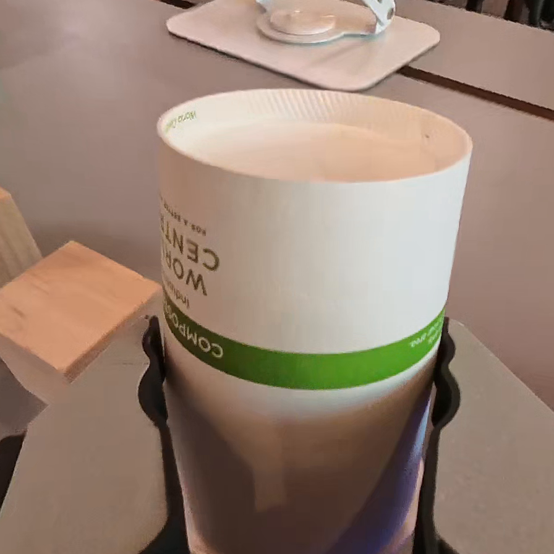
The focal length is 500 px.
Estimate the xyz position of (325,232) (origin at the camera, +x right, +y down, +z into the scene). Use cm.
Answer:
(0.8, -0.6, 8.5)

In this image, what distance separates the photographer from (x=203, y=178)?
0.089 metres

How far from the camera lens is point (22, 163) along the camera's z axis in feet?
1.186

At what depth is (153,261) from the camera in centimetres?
28.7

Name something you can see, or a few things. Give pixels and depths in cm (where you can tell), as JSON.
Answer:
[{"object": "green band", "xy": [312, 370]}, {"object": "cup", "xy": [312, 266], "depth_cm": 8.7}, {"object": "white stand", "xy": [305, 28], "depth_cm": 49.9}]

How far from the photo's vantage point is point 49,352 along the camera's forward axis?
175 millimetres

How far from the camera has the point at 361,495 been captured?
111 mm

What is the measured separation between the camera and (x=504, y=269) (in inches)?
10.88

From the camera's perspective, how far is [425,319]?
0.328ft

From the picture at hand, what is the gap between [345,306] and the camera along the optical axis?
0.091 metres
